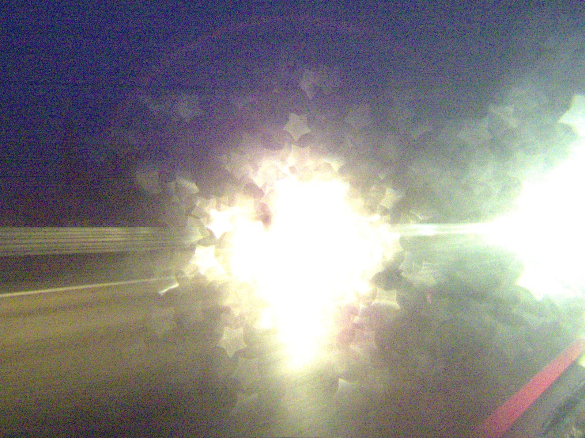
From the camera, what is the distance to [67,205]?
13266mm

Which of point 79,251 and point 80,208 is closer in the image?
point 79,251

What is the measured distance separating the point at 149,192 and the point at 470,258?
13179mm

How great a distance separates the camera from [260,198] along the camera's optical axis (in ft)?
70.0

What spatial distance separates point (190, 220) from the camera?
18287mm

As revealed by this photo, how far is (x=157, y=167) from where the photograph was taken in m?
16.8

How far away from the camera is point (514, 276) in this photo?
29.4 ft

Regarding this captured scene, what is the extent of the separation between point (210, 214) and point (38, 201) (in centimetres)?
682

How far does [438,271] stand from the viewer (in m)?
10.0

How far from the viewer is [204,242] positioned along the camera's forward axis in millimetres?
13066

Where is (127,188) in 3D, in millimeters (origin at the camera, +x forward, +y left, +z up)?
(15299, 7024, 1242)

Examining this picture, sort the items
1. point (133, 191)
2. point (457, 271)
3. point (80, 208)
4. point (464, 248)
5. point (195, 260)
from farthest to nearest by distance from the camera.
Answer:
1. point (464, 248)
2. point (133, 191)
3. point (80, 208)
4. point (195, 260)
5. point (457, 271)

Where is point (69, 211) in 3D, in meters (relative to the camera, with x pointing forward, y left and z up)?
(13.42, 8.32, 0.28)

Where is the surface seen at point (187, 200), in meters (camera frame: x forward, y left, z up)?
(16.05, 4.66, 0.81)

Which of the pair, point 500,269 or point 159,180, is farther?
point 159,180

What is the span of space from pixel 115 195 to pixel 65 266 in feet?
20.0

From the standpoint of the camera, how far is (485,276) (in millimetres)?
9238

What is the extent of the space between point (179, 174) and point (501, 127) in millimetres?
15576

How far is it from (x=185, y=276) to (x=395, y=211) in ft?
66.7

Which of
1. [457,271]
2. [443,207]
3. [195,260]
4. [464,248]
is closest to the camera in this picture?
[457,271]

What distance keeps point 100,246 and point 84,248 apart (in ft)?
1.40

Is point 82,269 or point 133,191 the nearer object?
point 82,269

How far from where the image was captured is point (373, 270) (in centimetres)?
998
